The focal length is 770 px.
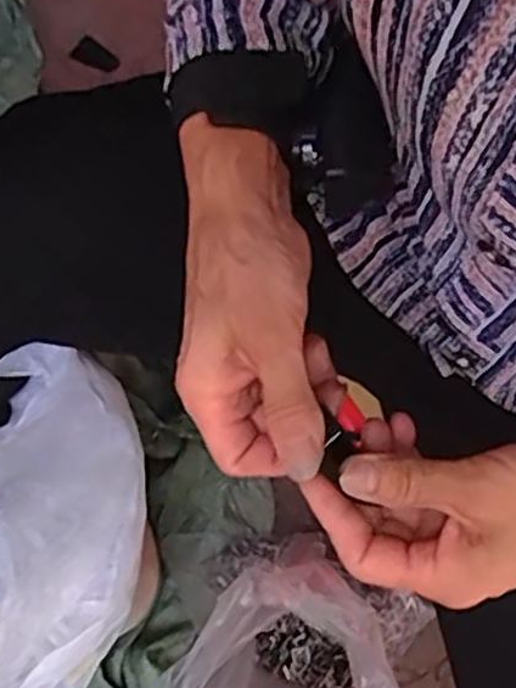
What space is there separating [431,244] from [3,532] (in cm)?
25.4

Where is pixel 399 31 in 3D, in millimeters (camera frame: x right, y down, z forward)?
(41, -89, 227)

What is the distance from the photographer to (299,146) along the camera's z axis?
1.106 ft

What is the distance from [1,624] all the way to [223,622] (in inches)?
5.11

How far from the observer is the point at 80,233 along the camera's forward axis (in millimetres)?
570

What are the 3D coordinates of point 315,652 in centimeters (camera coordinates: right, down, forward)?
(5.6, 29.4, 70.5)

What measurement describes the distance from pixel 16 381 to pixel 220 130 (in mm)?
263

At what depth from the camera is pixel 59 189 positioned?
1.780ft

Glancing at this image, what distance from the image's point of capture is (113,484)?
45.2cm

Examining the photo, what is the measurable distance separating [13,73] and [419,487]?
0.783 metres

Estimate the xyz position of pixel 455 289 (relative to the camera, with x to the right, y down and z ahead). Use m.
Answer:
(0.081, -0.021, 0.311)

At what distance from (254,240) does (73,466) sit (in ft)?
0.663

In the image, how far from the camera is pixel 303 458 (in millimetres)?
297

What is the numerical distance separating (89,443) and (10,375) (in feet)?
0.298

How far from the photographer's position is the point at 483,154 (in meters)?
0.232

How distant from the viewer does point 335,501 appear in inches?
12.41

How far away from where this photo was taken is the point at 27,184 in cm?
52.8

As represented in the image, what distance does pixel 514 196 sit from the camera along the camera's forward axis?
23.2 centimetres
